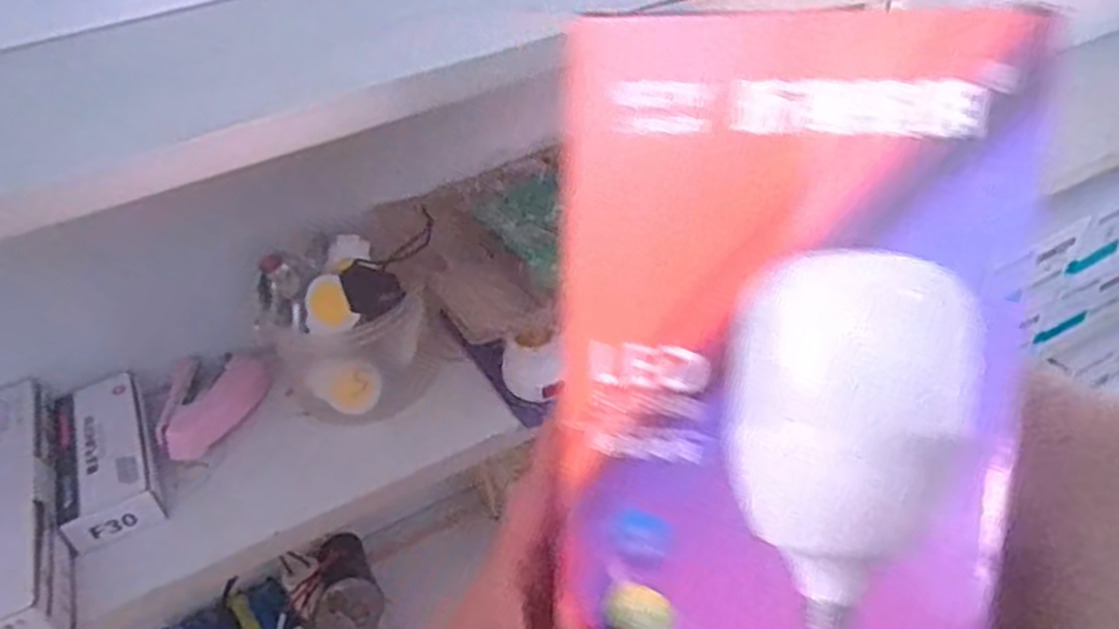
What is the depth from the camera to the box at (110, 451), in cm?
56.0
